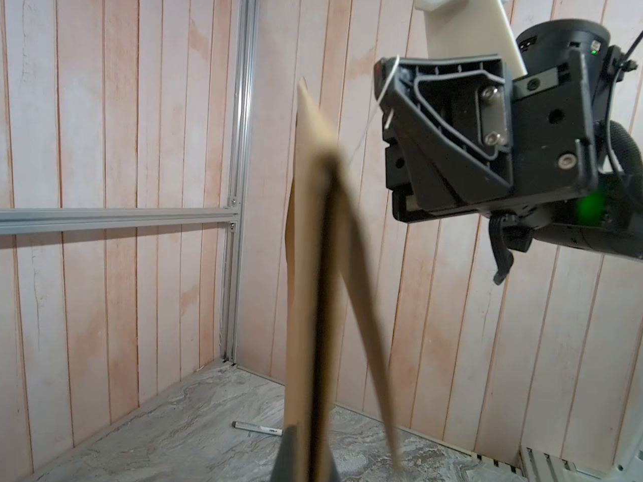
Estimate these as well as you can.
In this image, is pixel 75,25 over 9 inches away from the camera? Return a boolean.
True
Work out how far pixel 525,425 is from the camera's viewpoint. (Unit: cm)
Around 70.5 centimetres
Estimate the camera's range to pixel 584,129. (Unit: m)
Around 0.155 metres
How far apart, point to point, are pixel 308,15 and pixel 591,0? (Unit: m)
Around 0.549 metres
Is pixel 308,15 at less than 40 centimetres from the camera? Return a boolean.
False
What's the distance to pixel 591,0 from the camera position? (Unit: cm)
Around 62.6 centimetres
